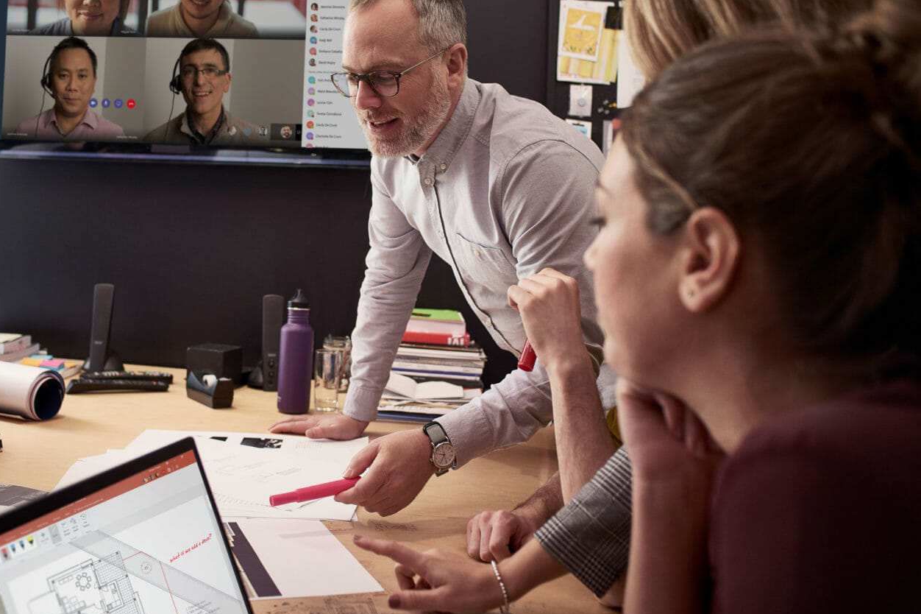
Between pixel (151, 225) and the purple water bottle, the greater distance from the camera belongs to pixel (151, 225).
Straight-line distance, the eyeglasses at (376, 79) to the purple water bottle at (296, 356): 0.56 metres.
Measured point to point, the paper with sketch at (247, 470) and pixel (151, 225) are 1.06 metres apart.
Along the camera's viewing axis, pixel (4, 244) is 2.59 metres out.
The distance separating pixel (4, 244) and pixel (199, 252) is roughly 0.51 metres.
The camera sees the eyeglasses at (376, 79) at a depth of 1.88 metres.
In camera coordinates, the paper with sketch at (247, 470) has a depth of 1.62 metres.
